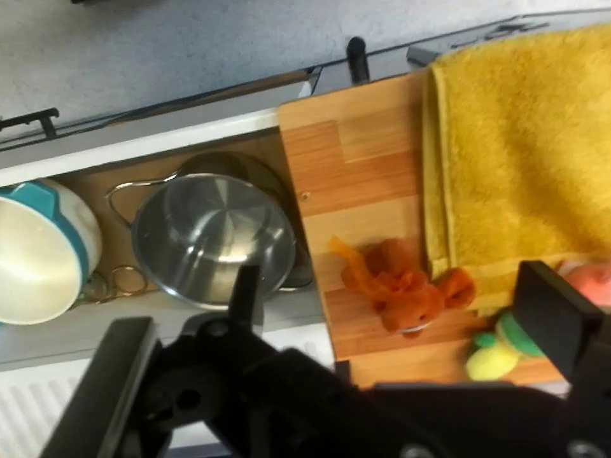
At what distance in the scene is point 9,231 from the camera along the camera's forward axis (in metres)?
0.44

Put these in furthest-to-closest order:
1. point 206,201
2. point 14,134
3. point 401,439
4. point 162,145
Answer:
point 14,134 → point 206,201 → point 162,145 → point 401,439

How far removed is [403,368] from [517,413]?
287 millimetres

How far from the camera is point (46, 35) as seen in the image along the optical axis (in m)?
0.86

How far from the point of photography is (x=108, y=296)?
46.6 centimetres

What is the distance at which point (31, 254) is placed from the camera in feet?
1.47

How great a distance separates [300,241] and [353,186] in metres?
0.09

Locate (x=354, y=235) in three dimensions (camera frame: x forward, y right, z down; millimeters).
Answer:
(322, 34, 5)

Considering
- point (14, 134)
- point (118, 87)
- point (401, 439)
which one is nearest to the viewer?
point (401, 439)

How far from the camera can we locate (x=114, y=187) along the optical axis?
0.42m

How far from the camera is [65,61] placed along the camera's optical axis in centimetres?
87.1

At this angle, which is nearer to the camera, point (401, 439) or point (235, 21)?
point (401, 439)

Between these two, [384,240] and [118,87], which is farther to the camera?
[118,87]

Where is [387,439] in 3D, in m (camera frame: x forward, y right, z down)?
(0.072, 0.013, 0.033)

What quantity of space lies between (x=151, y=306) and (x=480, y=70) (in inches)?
13.23

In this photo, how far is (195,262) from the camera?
41.8 centimetres

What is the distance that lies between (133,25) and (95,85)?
135mm

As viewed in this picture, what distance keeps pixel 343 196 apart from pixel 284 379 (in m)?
0.23

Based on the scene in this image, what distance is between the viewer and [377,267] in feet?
1.01

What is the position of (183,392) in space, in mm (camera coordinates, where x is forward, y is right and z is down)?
(104, -27, 36)

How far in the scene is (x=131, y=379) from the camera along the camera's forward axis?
9.3cm

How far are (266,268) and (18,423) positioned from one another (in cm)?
25.8

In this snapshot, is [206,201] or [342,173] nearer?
[342,173]
